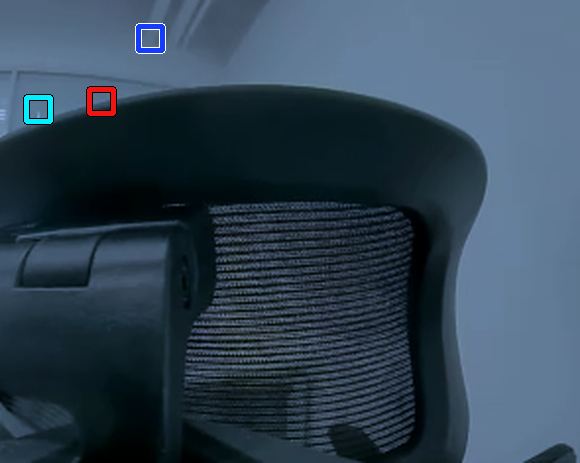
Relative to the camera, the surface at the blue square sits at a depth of 1.7 meters.
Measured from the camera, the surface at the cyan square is 1.2 meters away.
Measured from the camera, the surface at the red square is 1.4 meters away.
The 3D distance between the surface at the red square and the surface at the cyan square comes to 0.4 meters.
